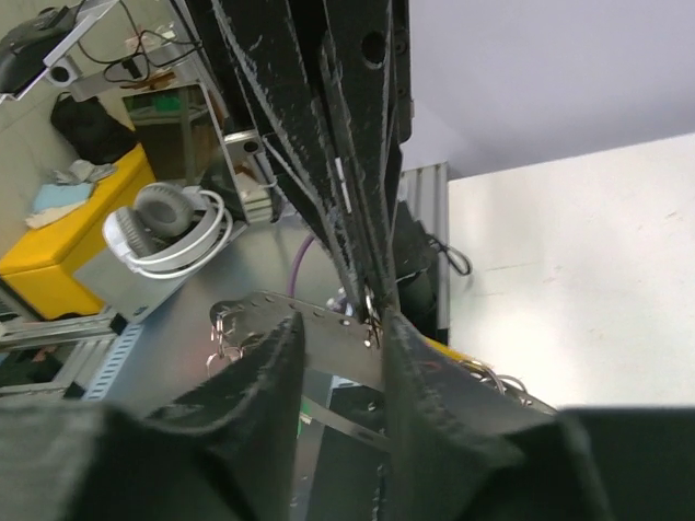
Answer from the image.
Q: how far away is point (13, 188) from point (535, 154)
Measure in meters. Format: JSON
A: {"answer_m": 2.574}
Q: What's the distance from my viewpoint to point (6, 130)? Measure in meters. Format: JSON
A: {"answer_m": 2.346}
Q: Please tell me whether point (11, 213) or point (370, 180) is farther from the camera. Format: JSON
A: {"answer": "point (11, 213)"}
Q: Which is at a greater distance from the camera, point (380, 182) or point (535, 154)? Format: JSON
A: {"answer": "point (535, 154)"}
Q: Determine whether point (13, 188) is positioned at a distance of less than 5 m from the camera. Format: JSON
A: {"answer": true}
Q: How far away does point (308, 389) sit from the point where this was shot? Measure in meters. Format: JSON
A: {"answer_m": 0.525}
